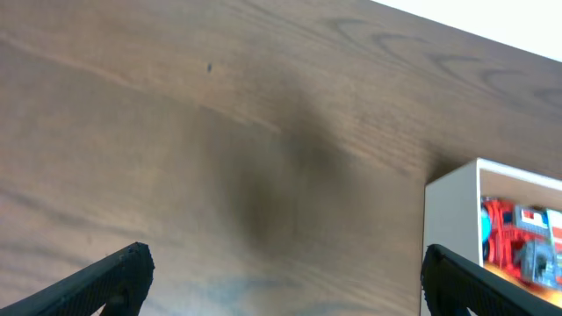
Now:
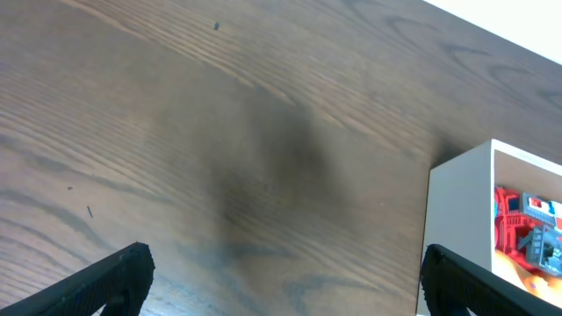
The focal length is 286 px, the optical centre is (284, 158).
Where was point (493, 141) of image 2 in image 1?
[479, 160]
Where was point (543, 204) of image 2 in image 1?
[535, 215]
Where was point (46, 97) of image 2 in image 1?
[61, 157]
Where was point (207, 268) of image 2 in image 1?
[219, 304]
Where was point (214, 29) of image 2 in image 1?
[207, 71]
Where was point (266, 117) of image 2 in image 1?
[262, 152]
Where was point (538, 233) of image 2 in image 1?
[531, 246]
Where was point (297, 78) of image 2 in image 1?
[289, 109]
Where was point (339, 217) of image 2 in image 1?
[339, 243]
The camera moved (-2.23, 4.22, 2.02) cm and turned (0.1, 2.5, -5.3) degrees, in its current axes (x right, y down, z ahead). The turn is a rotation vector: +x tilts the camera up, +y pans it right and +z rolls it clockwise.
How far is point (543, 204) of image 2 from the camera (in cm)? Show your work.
Match in image 1: (535, 215)
Lens distortion: small
With the camera's turn undone = (535, 215) rotated by (-0.1, -2.5, 5.3) degrees = (508, 235)
Disparity in x = 508 - 543 = -35 px
Pixels from centre = 508 - 284 = 224 px
Depth = (focal length × move right - pixels from centre × move ahead) / disparity = (286 × (-2.23) - 224 × 2.02) / (-35) = (-637.78 - 452.48) / (-35) = -1090.26 / (-35) = 31.2 cm
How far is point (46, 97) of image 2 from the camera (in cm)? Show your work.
Match in image 1: (61, 157)
Lens distortion: small
With the camera's turn undone = (61, 157) rotated by (-0.1, -2.5, 5.3) degrees = (41, 136)
Disparity in y = 136 - 97 = 39 px
Pixels from centre = 136 - 158 = -22 px
Depth = (focal length × move down - pixels from centre × move ahead) / disparity = (286 × 4.22 - (-22) × 2.02) / 39 = (1206.92 - (-44.44)) / 39 = 1251.36 / 39 = 32.1 cm
